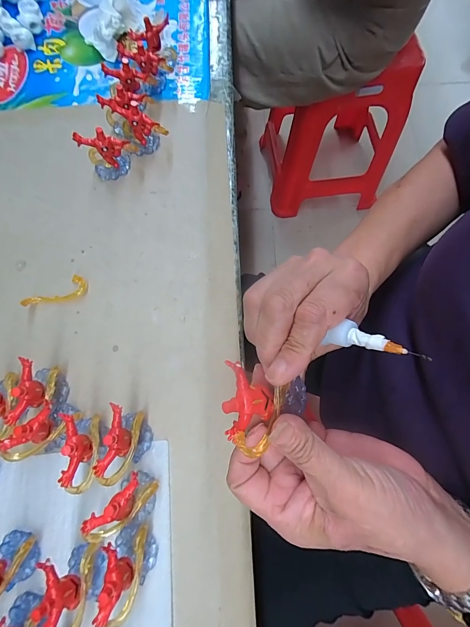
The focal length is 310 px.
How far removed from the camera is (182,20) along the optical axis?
1.346 feet

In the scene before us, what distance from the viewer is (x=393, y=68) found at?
2.386ft

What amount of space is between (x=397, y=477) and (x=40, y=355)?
0.300 m

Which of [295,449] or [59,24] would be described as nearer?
[295,449]

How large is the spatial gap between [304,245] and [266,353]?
1.001 meters

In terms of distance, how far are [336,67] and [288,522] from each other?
828 millimetres

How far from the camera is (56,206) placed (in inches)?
13.20

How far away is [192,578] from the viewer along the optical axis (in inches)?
9.35

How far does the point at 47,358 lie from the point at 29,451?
81mm

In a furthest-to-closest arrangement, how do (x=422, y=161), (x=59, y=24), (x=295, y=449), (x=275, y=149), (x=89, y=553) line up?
(x=275, y=149), (x=59, y=24), (x=422, y=161), (x=89, y=553), (x=295, y=449)

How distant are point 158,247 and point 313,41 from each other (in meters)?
0.612

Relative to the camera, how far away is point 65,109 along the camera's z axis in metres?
0.368

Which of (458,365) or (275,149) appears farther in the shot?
(275,149)

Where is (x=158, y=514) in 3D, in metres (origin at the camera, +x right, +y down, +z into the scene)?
(-0.061, 0.160, 0.246)

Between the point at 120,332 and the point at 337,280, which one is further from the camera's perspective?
the point at 120,332

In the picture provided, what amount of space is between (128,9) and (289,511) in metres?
0.558

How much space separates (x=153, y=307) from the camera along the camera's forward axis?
298mm

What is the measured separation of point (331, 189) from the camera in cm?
105.2

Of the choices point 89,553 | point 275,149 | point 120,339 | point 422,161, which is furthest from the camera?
point 275,149

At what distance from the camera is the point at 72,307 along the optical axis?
29.9 centimetres

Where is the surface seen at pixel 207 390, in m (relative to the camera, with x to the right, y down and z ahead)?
(-0.025, 0.070, 0.279)

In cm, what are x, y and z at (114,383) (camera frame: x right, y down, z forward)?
(-11.0, 6.4, 28.0)

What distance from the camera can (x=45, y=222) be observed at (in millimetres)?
328
